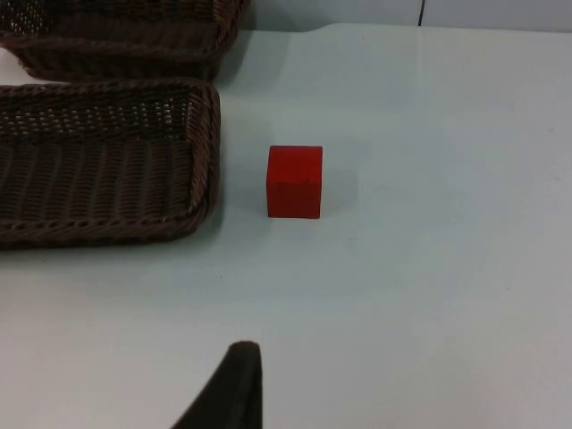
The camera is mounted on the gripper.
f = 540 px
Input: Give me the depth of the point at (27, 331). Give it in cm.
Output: 43.8 cm
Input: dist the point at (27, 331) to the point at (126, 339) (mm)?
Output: 81 mm
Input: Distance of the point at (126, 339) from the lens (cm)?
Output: 43.1 cm
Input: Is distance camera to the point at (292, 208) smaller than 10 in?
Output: nope
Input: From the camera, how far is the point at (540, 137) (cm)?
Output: 57.9 cm
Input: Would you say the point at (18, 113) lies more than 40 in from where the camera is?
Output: nope
